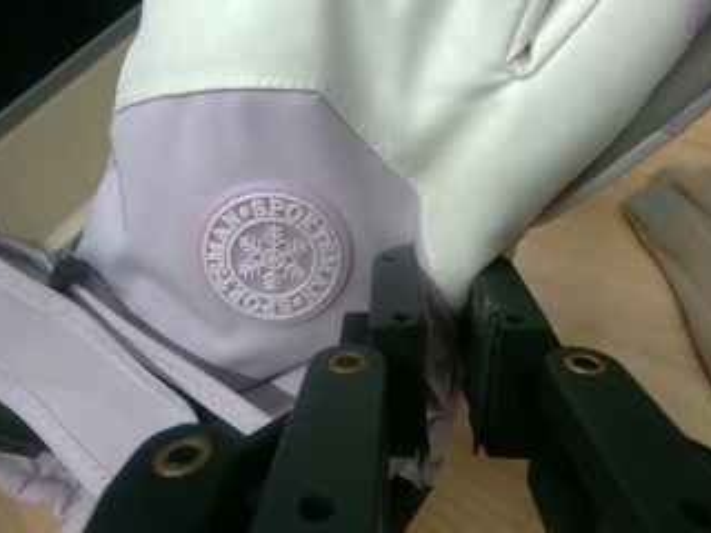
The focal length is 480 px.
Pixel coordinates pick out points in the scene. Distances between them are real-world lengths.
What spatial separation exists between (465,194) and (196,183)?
51 millimetres

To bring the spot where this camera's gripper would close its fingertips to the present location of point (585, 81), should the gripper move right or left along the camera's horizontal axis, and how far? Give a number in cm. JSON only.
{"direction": "right", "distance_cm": 2.1}

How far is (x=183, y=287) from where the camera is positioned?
0.339ft

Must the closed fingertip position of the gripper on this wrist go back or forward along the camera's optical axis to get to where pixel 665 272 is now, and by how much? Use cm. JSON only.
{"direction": "forward", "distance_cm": 11.6}

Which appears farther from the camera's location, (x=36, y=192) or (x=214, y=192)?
(x=36, y=192)

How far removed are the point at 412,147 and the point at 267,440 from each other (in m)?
0.06

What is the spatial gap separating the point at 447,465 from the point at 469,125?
17.4cm

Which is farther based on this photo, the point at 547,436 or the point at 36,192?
the point at 36,192

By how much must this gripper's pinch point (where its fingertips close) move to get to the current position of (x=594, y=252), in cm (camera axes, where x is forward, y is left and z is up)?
(13.7, -11.0, 1.4)

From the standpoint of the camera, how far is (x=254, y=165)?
91 millimetres

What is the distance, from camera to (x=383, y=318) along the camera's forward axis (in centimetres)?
7.7

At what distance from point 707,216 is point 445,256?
200 mm

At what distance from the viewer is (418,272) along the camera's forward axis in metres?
0.09

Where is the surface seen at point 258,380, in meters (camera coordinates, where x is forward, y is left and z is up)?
(0.108, 0.021, -0.025)

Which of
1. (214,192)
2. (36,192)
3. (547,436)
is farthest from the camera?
(36,192)

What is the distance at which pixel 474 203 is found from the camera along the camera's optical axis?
9.1 centimetres

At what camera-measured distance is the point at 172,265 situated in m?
0.10

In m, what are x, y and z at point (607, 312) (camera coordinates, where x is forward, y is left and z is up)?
(0.228, -0.124, -0.022)

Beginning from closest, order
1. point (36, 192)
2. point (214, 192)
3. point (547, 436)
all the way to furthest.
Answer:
point (547, 436)
point (214, 192)
point (36, 192)

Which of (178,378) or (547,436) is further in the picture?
(178,378)

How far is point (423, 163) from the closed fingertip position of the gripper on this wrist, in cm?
3.3

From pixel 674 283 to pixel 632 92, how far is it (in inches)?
7.28

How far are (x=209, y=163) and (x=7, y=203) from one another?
376mm

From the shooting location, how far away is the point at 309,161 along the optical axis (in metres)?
0.09

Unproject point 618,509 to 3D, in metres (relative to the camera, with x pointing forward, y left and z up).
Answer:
(0.048, -0.027, -0.025)

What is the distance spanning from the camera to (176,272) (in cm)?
10.2

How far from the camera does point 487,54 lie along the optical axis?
3.20 inches
